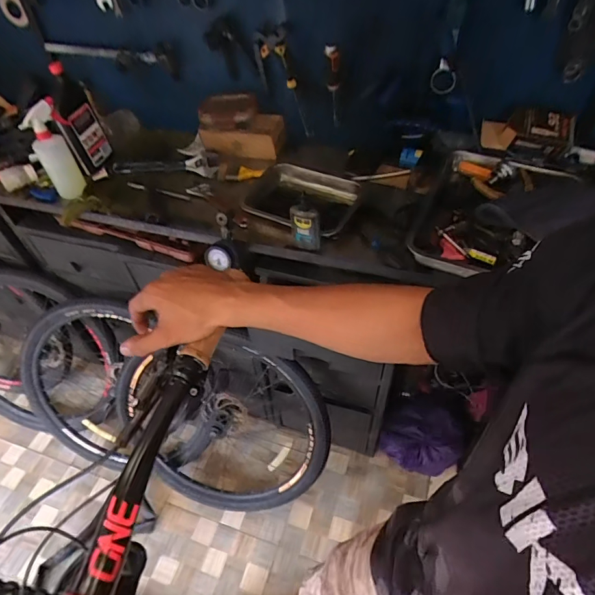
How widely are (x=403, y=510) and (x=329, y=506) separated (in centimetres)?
84.0

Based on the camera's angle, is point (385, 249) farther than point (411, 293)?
Yes

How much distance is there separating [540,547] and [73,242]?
124.8 centimetres

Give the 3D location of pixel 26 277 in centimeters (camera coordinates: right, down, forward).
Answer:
(-82.6, -6.2, 129.7)

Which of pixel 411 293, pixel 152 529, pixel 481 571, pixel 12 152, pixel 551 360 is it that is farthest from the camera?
pixel 152 529

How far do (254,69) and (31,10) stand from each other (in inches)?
24.55

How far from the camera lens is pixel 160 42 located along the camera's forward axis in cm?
105.4

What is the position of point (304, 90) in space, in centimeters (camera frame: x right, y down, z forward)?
(1.8, -49.8, 102.3)

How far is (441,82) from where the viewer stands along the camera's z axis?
95.8cm

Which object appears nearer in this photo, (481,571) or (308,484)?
(481,571)

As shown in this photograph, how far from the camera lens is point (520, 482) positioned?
0.237 m

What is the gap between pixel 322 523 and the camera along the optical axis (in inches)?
51.89

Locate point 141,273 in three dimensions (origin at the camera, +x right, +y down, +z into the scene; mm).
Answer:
(-410, -64, 1115)

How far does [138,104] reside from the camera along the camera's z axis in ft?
3.922

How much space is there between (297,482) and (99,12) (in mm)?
1375

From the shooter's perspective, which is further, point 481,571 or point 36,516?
point 36,516

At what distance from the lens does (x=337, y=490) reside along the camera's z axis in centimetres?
137.4

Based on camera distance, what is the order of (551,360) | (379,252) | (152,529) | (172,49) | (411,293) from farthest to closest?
(152,529)
(172,49)
(379,252)
(411,293)
(551,360)

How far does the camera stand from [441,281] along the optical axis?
76.7cm

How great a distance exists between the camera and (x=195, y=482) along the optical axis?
1.365 m

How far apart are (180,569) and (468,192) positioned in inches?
51.45

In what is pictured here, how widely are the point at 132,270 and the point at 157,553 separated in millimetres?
875

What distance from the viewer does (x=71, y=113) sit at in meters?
1.090
